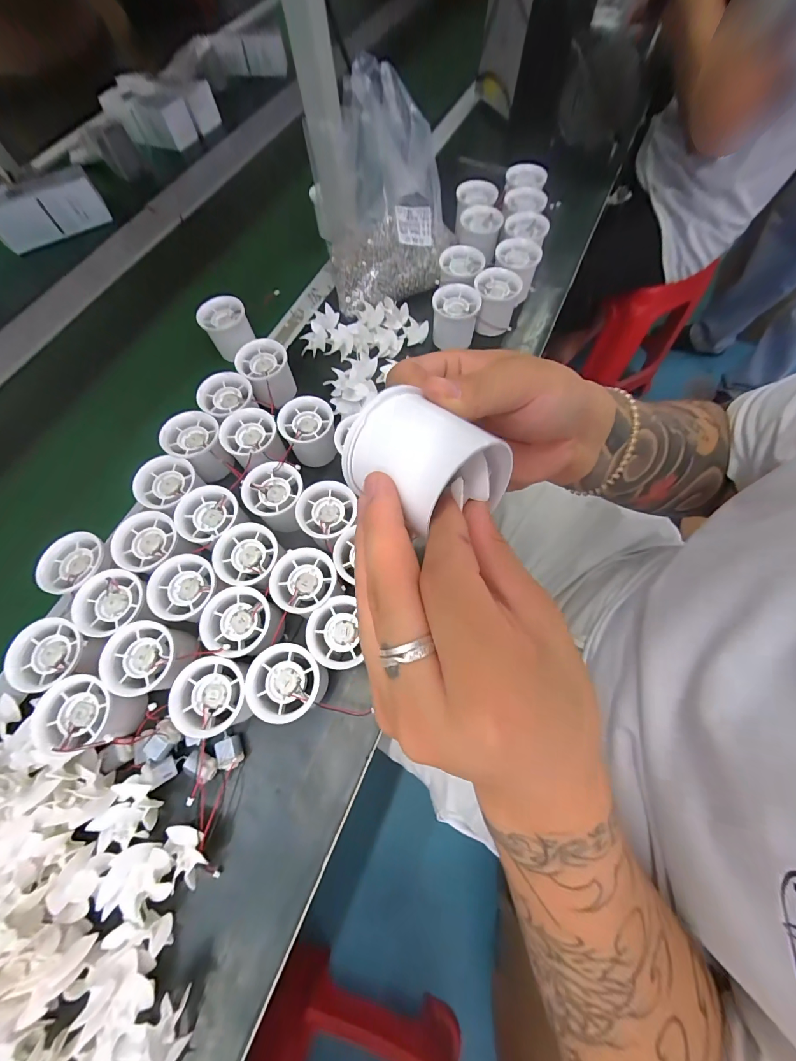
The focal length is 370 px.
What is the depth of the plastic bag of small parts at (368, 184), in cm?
43.8
